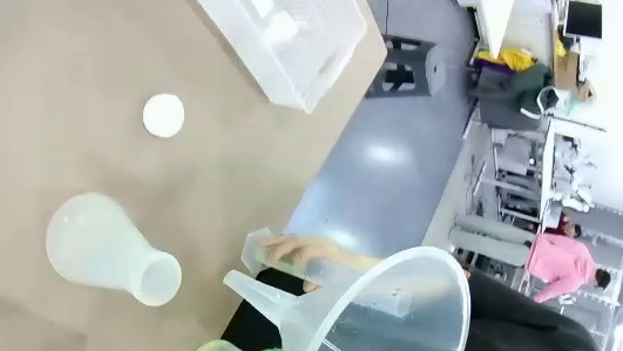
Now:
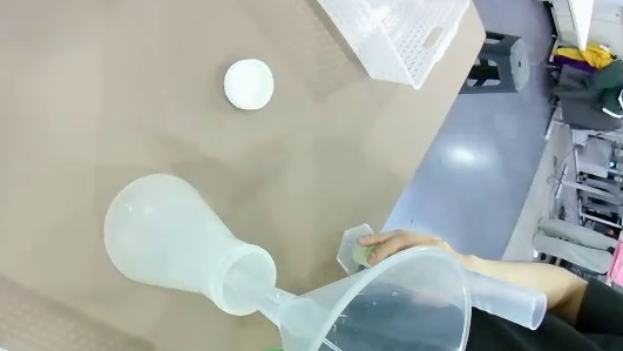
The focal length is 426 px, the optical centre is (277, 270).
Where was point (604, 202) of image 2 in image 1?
[524, 198]
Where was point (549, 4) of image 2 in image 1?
[473, 9]
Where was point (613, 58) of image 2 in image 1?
[533, 61]
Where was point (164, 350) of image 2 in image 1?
[96, 339]
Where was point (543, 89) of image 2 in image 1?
[462, 91]
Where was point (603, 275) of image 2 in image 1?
[521, 268]
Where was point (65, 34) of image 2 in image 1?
[15, 78]
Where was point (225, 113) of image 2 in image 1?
[145, 139]
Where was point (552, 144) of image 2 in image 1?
[469, 144]
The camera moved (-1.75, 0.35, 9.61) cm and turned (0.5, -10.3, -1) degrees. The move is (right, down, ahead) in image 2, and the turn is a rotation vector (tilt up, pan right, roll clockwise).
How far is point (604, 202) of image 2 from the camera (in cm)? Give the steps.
In image 1: (524, 198)
Lens distortion: too large to triangulate
Estimated depth ≈ 409.7 cm
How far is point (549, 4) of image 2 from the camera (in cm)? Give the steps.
In image 1: (473, 9)
Lens distortion: too large to triangulate
Estimated depth ≈ 257.5 cm
